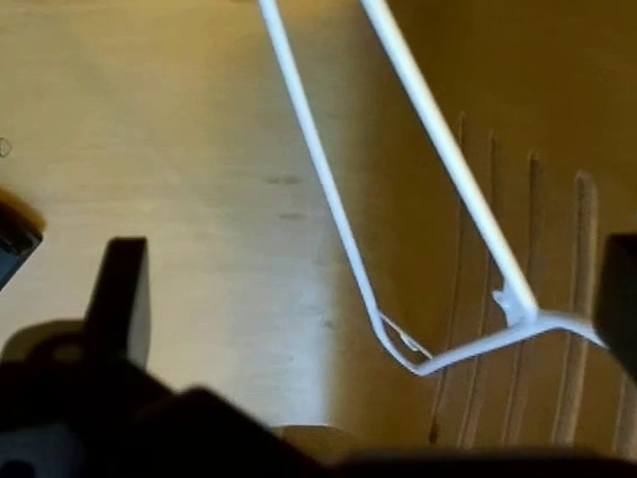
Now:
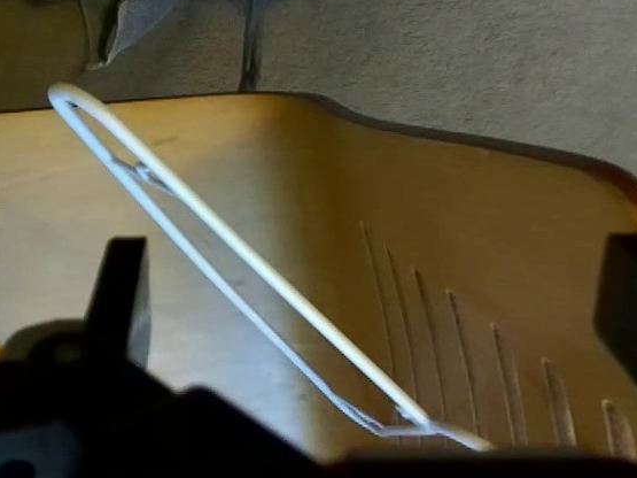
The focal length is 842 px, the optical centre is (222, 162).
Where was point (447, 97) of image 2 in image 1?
hidden
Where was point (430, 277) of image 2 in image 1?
[558, 161]
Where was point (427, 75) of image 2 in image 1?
hidden
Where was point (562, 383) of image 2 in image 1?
out of view
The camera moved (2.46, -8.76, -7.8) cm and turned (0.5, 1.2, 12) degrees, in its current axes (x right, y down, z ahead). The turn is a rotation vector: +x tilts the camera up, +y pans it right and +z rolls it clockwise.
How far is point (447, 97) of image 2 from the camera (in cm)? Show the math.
Same point in image 1: hidden, so can't triangulate
Depth by eye ≈ 104.5 cm
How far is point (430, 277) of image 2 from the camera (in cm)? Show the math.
Same point in image 1: (558, 161)
Lens distortion: small
With the camera's turn undone = (558, 161) rotated by (-0.5, -1.2, -12) degrees = (531, 101)
Shift in y = 101 − 277 = -176 px
Pixels from centre = 101 − 162 = -61 px
Depth = (focal length × move down − pixels from centre × move ahead) / shift = (842 × (-8.76) − (-61) × (-7.8)) / (-176) = (-7375.92 − 475.8) / (-176) = -7851.72 / (-176) = 44.6 cm
